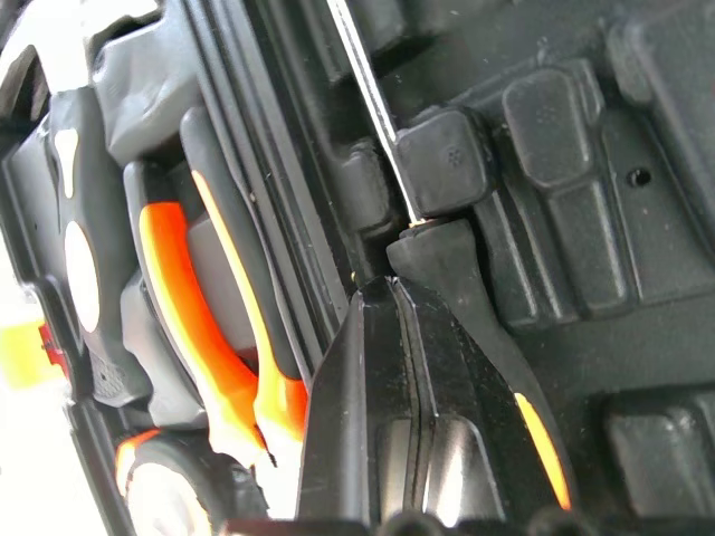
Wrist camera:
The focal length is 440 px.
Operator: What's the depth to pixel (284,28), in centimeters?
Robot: 10.1 cm
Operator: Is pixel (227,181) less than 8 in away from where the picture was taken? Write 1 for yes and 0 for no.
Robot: 1
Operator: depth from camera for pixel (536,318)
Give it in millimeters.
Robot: 89 mm
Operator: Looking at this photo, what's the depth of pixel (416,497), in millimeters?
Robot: 63 mm
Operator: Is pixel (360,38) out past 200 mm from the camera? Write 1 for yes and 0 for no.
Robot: 0
